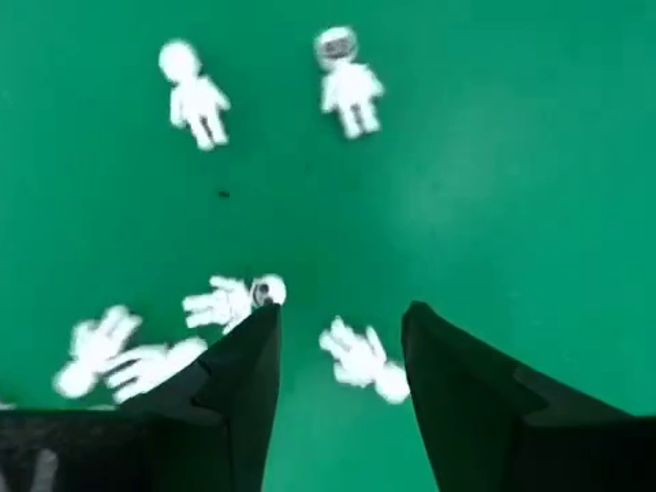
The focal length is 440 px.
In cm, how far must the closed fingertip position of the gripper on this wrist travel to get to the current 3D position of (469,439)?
4.3

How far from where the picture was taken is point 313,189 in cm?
15.8

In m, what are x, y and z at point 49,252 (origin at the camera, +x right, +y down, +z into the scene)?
(-0.098, 0.002, 0.150)

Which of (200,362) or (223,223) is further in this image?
(223,223)

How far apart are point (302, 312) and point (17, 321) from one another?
0.102 m

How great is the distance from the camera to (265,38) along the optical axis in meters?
0.152

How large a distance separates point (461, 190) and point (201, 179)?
0.303 feet

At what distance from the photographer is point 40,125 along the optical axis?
0.146 metres

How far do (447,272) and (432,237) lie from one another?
14 millimetres

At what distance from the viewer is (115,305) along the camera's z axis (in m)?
0.153

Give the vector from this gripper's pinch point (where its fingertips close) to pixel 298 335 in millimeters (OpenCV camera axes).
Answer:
(-14, 13, 52)

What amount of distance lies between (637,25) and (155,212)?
0.605ft

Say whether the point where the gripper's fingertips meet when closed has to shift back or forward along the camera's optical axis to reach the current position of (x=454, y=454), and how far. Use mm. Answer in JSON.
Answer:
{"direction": "back", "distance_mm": 31}

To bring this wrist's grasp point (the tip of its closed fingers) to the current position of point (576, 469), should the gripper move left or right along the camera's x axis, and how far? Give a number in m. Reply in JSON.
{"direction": "right", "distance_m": 0.024}

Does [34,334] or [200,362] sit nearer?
[200,362]

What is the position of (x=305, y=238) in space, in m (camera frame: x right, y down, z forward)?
(-0.008, -0.003, 0.159)

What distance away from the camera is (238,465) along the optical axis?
65mm

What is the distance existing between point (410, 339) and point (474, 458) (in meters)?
0.030

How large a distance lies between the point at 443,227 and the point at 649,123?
8.5 centimetres

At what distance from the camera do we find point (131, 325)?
150 mm

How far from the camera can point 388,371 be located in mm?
160

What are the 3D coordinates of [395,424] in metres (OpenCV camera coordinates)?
(0.025, 0.066, 0.168)

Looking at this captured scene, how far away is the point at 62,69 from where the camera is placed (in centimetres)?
14.5

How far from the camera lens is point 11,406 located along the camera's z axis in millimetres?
152
